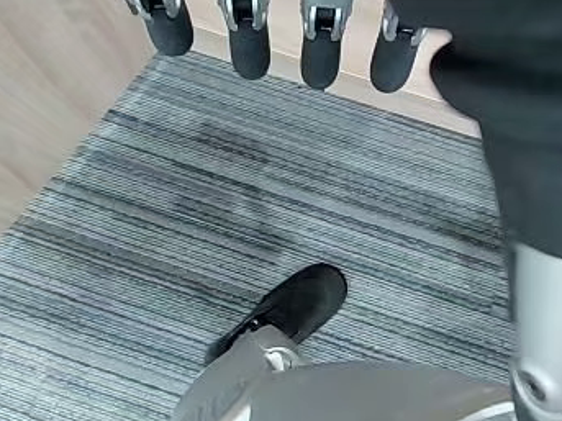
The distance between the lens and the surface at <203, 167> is 620mm.
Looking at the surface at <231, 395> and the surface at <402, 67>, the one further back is the surface at <231, 395>.
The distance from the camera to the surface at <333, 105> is 638mm.
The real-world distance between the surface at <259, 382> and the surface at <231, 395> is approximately 35mm.
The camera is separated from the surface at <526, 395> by 80mm.
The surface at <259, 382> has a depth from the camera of 267mm.
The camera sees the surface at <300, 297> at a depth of 565mm.
